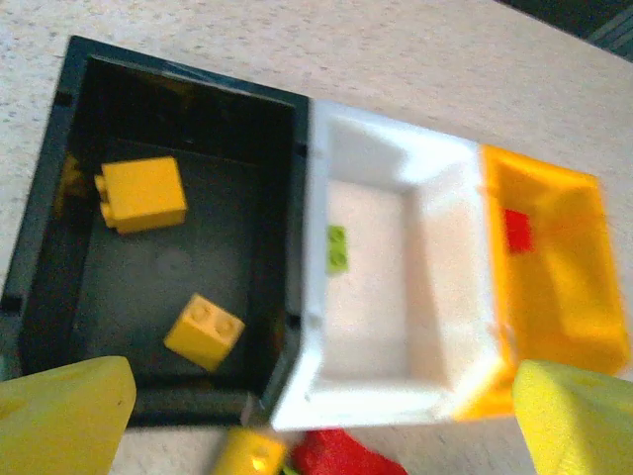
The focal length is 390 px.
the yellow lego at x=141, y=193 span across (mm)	46
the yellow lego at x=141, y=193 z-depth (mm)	212
